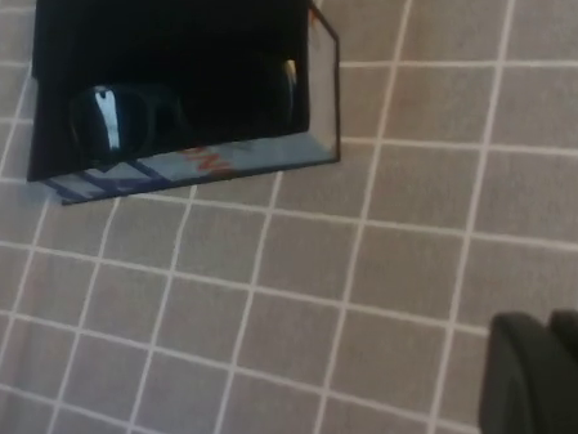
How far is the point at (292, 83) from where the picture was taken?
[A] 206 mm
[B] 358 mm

[B]

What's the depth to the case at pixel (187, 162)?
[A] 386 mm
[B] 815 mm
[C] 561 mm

[A]

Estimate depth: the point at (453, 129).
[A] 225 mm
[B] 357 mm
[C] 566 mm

[B]

